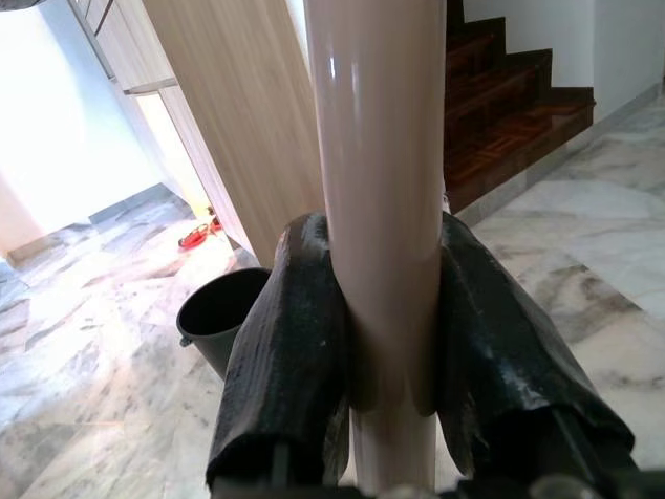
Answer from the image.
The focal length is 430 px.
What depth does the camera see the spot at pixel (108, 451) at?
1164 mm

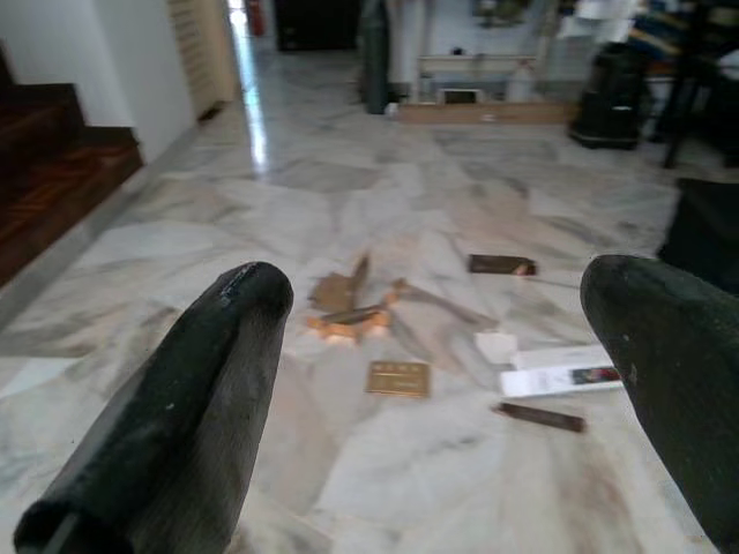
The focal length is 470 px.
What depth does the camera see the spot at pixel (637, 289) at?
84 mm

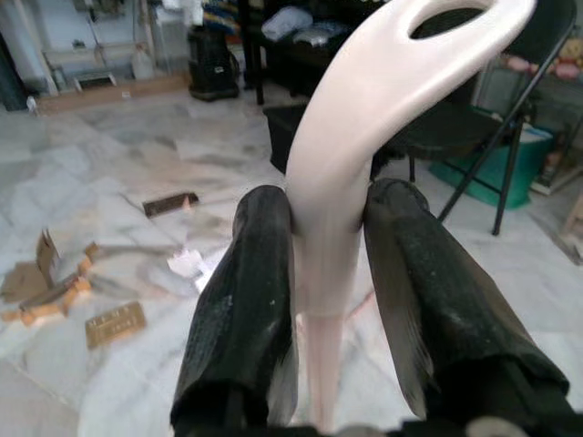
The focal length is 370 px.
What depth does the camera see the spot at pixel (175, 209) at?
1376 mm

